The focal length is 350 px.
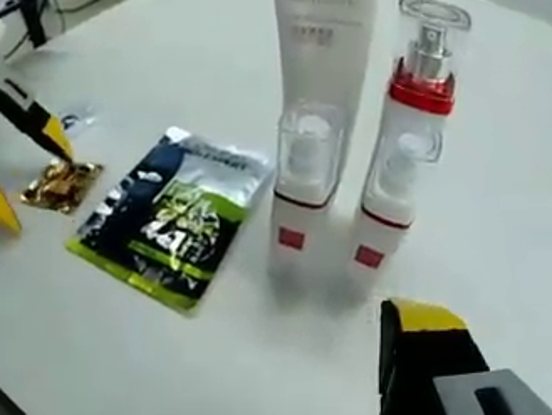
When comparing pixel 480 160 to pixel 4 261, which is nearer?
pixel 4 261

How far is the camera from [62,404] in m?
0.166

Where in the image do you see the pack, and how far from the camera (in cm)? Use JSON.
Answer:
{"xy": [178, 212], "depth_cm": 27.0}

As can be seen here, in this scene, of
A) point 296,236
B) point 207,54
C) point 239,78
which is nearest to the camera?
point 296,236

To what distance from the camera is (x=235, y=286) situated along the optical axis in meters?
0.236

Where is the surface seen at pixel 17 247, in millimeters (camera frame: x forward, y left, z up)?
(236, 207, -41)

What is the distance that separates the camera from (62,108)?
37.1cm

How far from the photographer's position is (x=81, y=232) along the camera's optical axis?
0.252m

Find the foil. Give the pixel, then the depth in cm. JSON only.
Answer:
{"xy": [61, 187], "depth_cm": 28.1}

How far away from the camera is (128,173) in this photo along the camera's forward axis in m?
0.297

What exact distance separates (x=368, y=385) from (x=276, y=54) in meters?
0.420

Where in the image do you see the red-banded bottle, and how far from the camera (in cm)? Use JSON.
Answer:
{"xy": [403, 152], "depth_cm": 15.0}

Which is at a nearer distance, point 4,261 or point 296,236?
point 296,236

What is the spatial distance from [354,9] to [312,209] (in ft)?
0.338

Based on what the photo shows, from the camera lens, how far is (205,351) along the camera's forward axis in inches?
8.03

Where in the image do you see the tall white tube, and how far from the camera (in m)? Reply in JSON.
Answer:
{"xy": [317, 66], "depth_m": 0.184}

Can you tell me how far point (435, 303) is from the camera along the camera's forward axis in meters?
0.231

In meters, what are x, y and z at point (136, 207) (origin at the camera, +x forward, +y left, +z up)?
(0.271, 0.111, -0.001)

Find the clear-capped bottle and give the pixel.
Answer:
(301, 194)

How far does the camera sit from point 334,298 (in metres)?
0.234

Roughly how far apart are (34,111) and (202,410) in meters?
0.271
